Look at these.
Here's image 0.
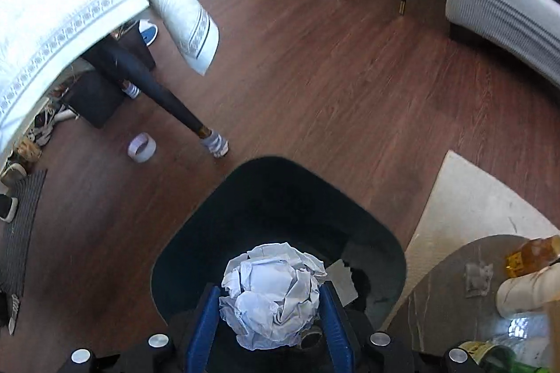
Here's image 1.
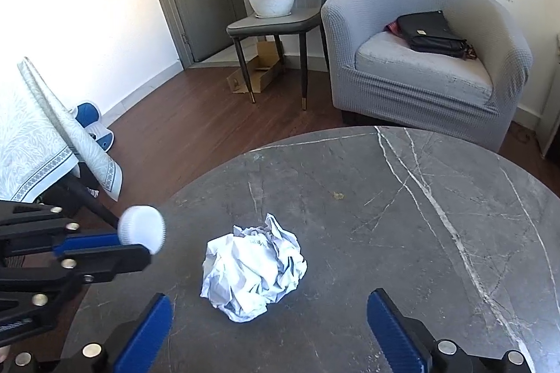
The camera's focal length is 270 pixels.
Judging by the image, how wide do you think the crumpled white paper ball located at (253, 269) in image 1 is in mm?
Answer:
Probably around 59 millimeters.
